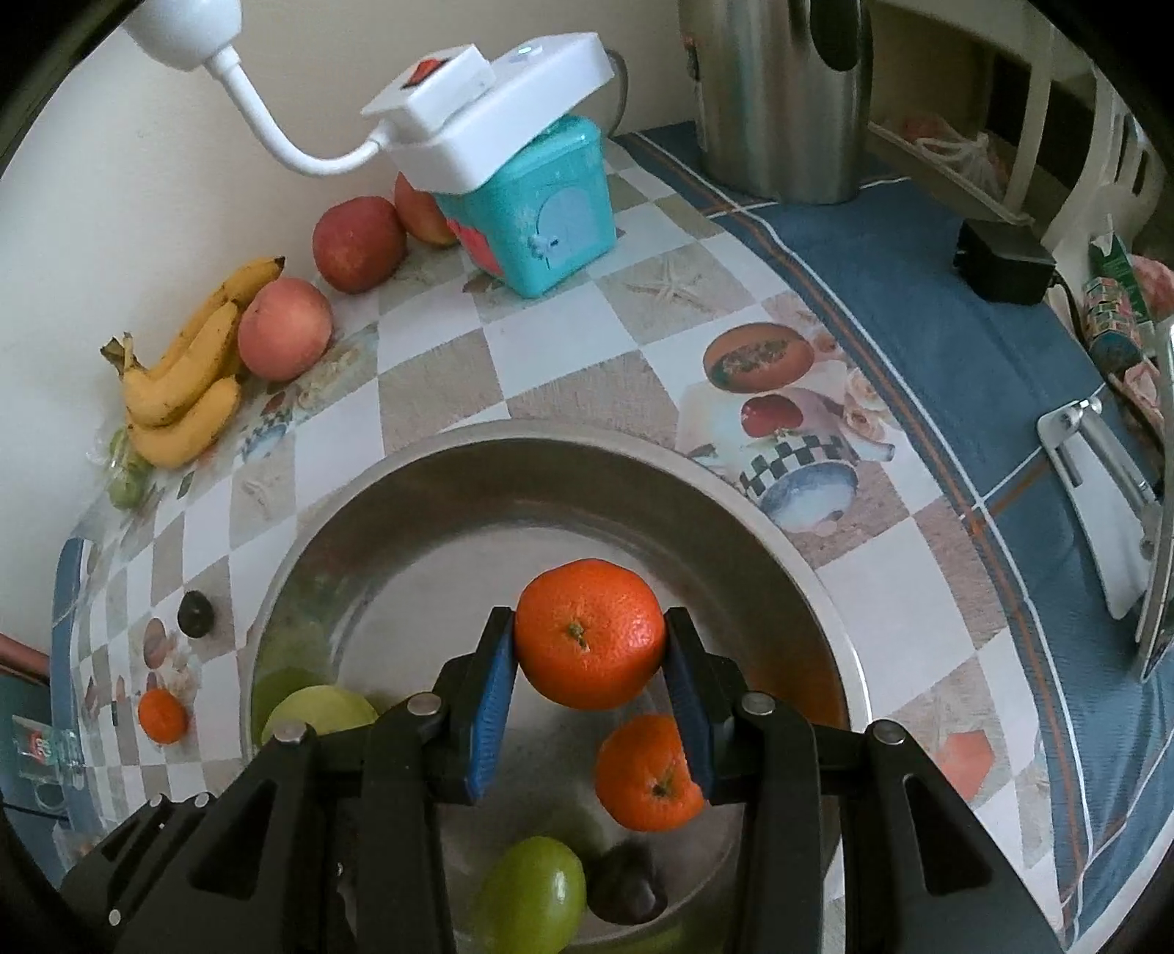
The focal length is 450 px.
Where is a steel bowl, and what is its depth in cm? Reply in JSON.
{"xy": [389, 584], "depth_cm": 17.9}
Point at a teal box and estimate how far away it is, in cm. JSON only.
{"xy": [540, 220], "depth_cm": 18.7}
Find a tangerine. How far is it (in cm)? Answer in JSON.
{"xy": [588, 624], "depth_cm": 10.3}
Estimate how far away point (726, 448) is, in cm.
17.1
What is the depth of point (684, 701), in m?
0.09
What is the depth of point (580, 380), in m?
0.20
